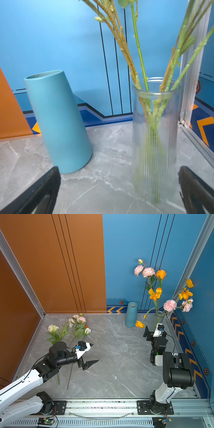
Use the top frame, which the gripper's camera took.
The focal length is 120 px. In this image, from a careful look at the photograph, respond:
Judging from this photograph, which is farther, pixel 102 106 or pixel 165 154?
pixel 102 106

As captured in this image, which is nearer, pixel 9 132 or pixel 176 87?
pixel 176 87

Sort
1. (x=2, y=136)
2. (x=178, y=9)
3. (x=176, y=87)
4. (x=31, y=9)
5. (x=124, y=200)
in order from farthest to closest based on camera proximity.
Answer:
(x=2, y=136) → (x=31, y=9) → (x=178, y=9) → (x=124, y=200) → (x=176, y=87)

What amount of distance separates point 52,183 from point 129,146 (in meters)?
0.28

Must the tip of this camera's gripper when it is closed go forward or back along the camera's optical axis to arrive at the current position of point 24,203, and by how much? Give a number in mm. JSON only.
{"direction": "back", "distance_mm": 27}

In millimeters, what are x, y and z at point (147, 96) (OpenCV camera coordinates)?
(54, -14, 154)

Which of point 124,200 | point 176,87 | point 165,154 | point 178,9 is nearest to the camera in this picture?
point 176,87

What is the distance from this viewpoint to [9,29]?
0.36m

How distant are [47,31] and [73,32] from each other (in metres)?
0.07

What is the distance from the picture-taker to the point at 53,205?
9.3 cm

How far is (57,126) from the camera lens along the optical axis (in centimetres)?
24.9

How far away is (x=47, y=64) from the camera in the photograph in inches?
15.56

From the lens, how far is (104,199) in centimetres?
24.2

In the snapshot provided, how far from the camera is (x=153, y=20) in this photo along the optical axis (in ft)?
1.08

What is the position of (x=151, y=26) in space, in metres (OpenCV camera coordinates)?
(0.133, -0.224, 0.336)

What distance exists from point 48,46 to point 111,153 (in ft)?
1.13

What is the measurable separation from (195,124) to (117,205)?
354 millimetres

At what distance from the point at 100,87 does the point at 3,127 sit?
0.40 metres

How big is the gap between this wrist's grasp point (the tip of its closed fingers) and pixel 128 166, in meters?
0.22

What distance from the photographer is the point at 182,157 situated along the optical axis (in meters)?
0.28

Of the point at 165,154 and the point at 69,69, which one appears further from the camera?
the point at 69,69

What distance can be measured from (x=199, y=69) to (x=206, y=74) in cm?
3.4

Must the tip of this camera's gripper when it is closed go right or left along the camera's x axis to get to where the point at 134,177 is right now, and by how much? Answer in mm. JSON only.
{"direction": "right", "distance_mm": 50}

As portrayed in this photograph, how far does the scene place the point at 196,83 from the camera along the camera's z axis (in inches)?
14.18

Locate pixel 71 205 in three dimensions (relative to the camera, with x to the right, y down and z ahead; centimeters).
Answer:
(-6.7, 17.8, 24.5)

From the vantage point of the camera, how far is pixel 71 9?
0.33 meters

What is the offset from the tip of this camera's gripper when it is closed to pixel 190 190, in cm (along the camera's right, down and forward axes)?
(4.6, 0.4, -2.1)
